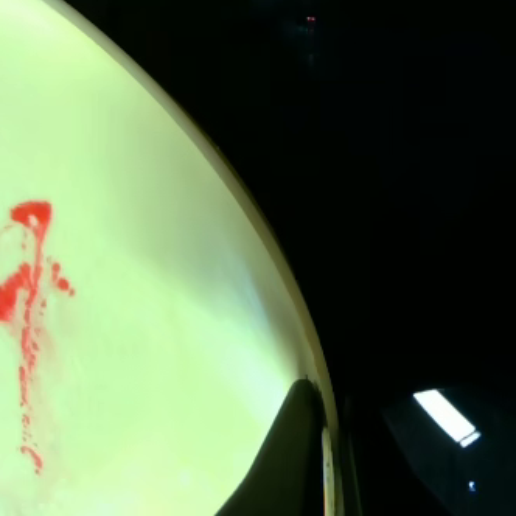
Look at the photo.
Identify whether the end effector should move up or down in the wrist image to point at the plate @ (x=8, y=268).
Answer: Up.
